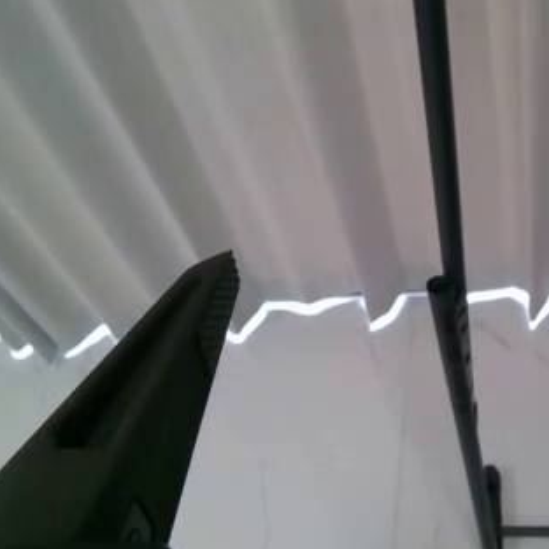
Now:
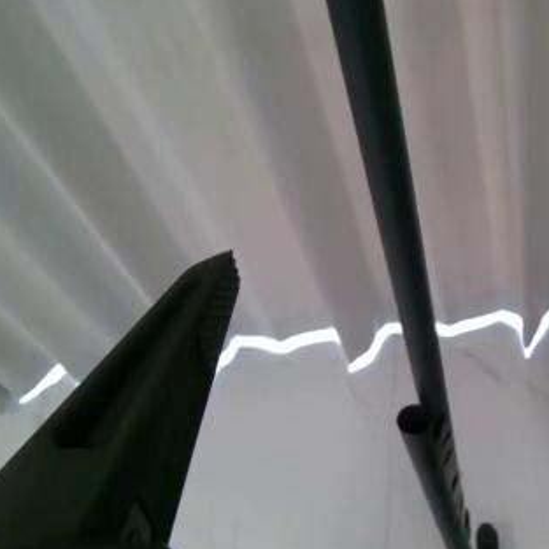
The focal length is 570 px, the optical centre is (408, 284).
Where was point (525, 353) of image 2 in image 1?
[531, 326]
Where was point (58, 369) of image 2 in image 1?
[103, 328]
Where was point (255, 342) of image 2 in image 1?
[284, 306]
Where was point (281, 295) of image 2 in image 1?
[312, 261]
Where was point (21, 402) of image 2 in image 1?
[67, 356]
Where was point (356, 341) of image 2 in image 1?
[379, 303]
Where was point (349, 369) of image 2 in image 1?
[371, 328]
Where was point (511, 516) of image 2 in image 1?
[514, 461]
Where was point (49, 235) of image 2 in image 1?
[112, 196]
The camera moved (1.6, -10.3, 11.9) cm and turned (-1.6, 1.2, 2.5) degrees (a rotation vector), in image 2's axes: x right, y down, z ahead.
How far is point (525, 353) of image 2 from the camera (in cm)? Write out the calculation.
Match in image 1: (531, 326)
Lens distortion: small
Without the rotation = (531, 326) rotated by (1.6, -1.2, -2.5) degrees = (520, 305)
Shift in y = 305 − 353 = -48 px
Pixels from centre = 305 − 284 = 21 px
Depth = (focal length × move down − pixels from centre × move ahead) / shift = (570 × (-10.3) − 21 × 11.9) / (-48) = (-5871 − 249.9) / (-48) = -6120.9 / (-48) = 127.5 cm
